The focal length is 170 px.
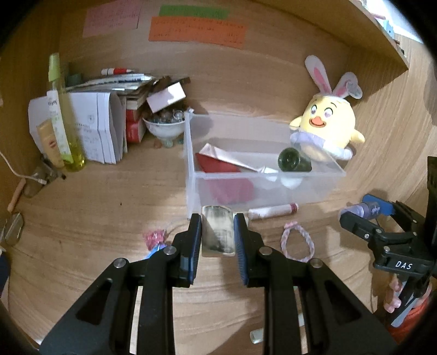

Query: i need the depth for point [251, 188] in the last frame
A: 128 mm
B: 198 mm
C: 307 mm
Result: B: 198 mm
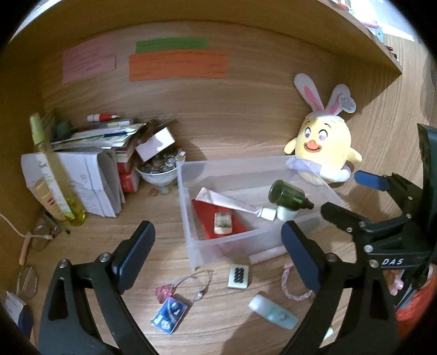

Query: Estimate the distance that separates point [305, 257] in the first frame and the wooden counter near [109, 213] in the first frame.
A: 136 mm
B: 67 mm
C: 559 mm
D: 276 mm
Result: D: 276 mm
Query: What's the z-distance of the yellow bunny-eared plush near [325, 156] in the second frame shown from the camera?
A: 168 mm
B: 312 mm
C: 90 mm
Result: B: 312 mm
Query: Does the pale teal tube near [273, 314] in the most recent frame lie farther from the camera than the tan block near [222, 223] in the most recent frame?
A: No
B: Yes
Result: A: No
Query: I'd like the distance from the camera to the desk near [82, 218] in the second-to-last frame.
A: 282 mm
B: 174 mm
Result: B: 174 mm
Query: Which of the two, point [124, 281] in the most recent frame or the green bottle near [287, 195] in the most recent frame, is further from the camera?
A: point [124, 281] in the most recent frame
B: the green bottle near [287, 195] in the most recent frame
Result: B: the green bottle near [287, 195] in the most recent frame
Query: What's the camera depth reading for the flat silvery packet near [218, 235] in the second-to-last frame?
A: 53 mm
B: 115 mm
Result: B: 115 mm
